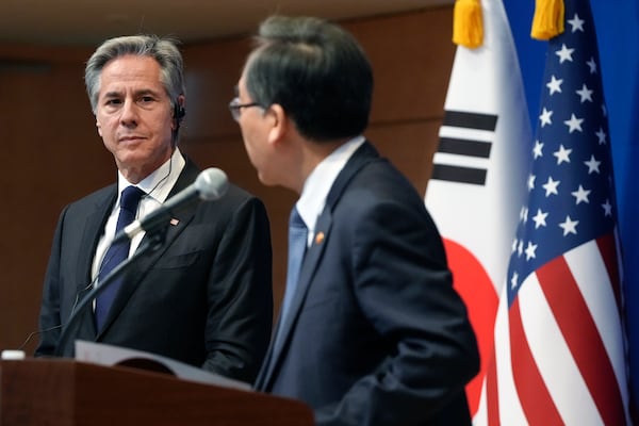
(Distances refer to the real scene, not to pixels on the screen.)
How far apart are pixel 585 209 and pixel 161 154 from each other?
1671mm

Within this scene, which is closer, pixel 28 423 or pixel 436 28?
pixel 28 423

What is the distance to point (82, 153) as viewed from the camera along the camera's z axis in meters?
18.5

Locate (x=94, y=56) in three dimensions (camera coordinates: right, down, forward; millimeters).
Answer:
(-607, -420, 7008)

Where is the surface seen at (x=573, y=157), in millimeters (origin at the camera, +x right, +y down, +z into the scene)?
(777, -171, 7953)

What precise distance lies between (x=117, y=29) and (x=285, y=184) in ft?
42.2

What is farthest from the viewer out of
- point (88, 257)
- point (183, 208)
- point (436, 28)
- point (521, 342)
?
point (436, 28)

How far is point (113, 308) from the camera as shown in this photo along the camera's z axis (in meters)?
6.42

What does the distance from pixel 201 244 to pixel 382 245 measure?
7.55 feet

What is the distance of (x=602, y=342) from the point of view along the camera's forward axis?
7.83 metres

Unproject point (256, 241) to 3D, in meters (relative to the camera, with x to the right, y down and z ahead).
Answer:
(-0.16, 0.07, 6.56)

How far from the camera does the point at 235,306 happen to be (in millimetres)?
6348

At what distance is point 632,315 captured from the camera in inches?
342

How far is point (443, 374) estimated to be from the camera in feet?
13.6

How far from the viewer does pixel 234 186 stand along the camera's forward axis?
22.3ft

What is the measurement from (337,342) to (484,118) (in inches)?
169

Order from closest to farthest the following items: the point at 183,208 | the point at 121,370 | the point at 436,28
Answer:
1. the point at 121,370
2. the point at 183,208
3. the point at 436,28

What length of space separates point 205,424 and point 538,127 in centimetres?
436

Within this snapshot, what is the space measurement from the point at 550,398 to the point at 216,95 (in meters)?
10.1

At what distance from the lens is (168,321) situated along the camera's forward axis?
251 inches

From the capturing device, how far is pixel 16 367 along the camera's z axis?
4090 millimetres

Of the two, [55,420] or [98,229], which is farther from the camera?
[98,229]

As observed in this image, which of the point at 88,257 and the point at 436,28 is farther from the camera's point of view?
the point at 436,28
